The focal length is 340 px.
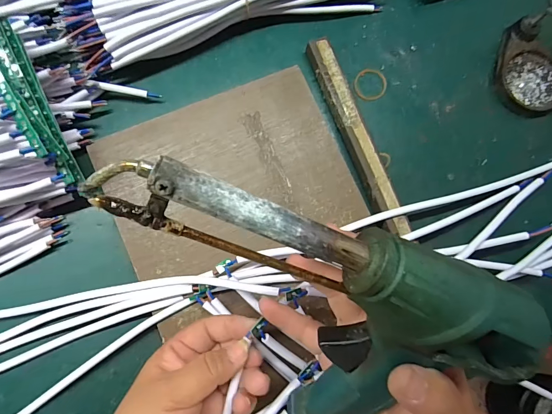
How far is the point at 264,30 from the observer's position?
0.33 meters

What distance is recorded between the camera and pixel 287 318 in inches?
9.06

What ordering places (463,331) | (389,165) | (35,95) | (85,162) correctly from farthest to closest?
(389,165), (85,162), (35,95), (463,331)

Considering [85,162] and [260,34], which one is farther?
[260,34]

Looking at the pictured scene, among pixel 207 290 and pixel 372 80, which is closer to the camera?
pixel 207 290

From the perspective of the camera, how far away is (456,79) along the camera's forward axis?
344 mm

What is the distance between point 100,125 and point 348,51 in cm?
24.0

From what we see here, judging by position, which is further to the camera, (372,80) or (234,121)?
(372,80)

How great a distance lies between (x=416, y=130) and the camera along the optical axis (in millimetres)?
330

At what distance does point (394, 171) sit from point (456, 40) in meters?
0.15

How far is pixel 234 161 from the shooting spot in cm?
30.0

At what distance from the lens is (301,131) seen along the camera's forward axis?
1.020ft

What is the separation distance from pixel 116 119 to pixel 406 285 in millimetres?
276

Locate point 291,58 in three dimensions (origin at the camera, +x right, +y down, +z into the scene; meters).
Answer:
(0.014, -0.141, 0.328)

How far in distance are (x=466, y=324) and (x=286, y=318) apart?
4.75 inches

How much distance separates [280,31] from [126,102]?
0.16 metres

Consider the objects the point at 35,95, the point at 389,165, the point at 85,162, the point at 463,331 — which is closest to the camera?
the point at 463,331

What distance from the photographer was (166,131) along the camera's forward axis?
29.7 centimetres

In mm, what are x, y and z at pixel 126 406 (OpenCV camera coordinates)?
(-92, 122, 208)

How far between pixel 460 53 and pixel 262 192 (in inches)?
9.73

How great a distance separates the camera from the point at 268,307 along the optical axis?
232mm

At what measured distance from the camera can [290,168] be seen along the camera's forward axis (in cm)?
30.5

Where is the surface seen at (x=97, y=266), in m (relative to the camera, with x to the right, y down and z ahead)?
(-0.157, 0.053, 0.297)
